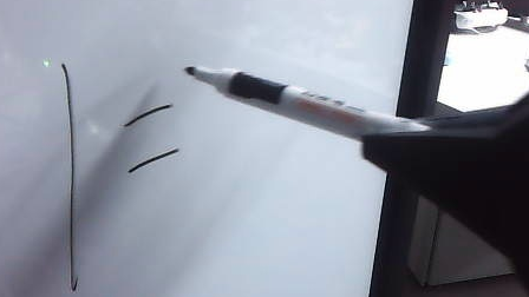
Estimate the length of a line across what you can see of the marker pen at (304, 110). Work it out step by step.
Real span ≈ 1.4 cm
Endpoints: (301, 122), (309, 92)
Span in pixels = √((309 − 301)² + (122 − 92)²) = 31 px
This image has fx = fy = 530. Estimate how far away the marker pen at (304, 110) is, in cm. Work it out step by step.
Depth = focal length × real span / span in pixels = 530 × 1.4 / 31 = 23.9 cm
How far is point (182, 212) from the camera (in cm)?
33.0
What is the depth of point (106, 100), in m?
0.269
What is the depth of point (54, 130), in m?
0.255
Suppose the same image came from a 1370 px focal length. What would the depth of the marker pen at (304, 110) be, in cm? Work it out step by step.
Depth = focal length × real span / span in pixels = 1370 × 1.4 / 31 = 61.9 cm
